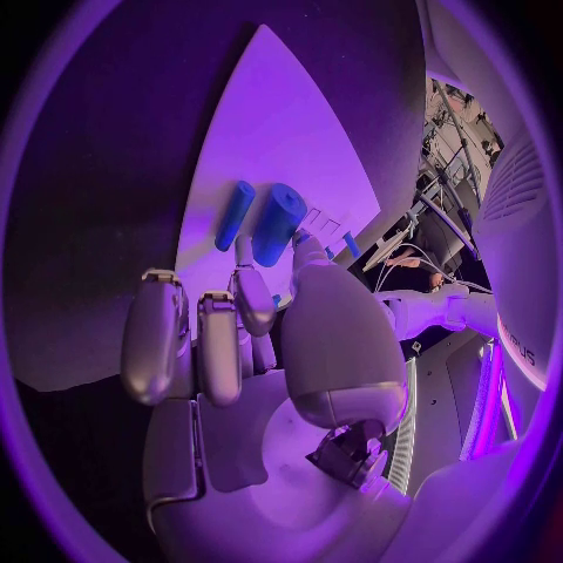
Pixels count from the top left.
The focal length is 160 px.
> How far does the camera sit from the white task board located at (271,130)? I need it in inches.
approximately 3.4 in
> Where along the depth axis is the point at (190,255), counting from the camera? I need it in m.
approximately 0.131 m
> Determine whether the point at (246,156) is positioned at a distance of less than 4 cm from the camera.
no
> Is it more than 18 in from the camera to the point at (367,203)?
no
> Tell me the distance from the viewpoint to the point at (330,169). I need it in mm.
approximately 140 mm
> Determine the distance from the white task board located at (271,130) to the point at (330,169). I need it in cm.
approximately 8.1 cm
